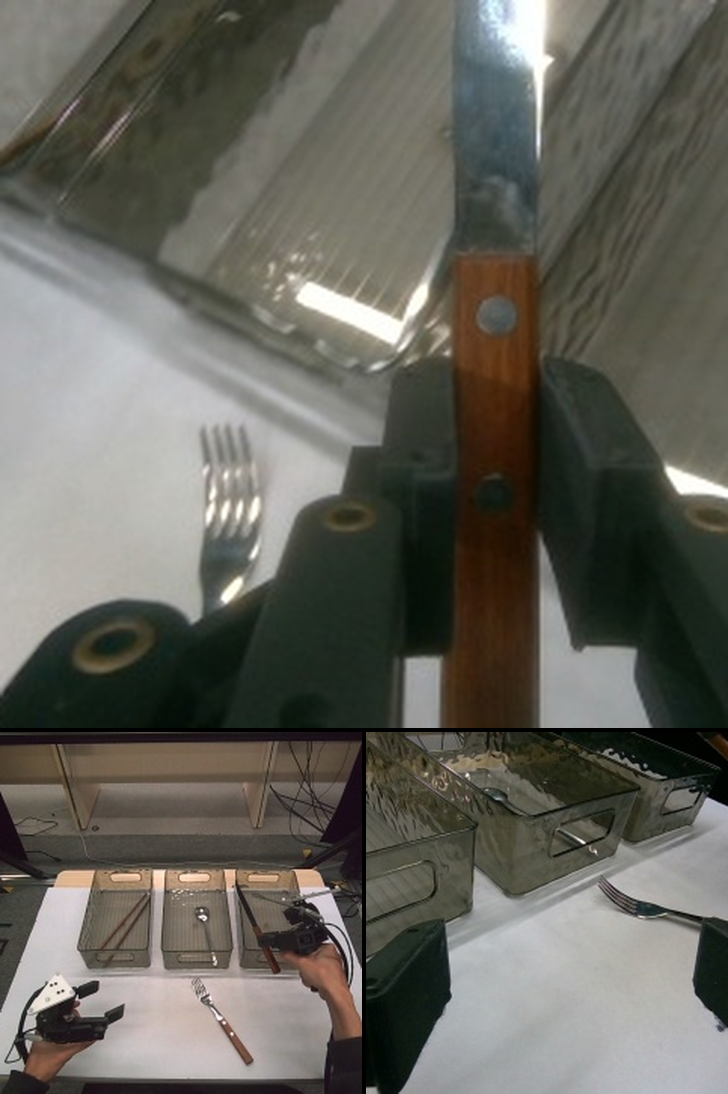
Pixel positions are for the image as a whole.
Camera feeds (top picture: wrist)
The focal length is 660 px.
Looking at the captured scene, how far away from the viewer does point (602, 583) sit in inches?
2.64

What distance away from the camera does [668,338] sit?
8.99 inches

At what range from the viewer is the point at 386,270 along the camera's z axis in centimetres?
28.2

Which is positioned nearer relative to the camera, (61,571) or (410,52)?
(61,571)

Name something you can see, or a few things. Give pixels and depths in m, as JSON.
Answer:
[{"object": "wooden-handled fork", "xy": [232, 507], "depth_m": 0.266}, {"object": "knife", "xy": [493, 168], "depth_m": 0.086}]

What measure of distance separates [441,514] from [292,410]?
209 millimetres

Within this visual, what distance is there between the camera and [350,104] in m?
0.327

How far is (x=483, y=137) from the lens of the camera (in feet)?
0.284

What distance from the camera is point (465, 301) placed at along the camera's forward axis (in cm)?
8.8

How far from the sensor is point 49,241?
1.201ft

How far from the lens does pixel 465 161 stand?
0.284 feet

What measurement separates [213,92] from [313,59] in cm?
5.7

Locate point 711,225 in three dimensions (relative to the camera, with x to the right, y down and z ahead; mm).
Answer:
(132, -53, 238)

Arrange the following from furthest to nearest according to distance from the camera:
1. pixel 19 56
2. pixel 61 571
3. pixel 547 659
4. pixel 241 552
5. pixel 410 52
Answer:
pixel 19 56, pixel 410 52, pixel 61 571, pixel 241 552, pixel 547 659

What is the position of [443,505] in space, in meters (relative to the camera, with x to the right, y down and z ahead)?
(0.008, 0.015, 0.068)

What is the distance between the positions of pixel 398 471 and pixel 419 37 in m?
0.315

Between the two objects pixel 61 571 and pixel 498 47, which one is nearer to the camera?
pixel 498 47

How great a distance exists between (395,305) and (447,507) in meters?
0.210
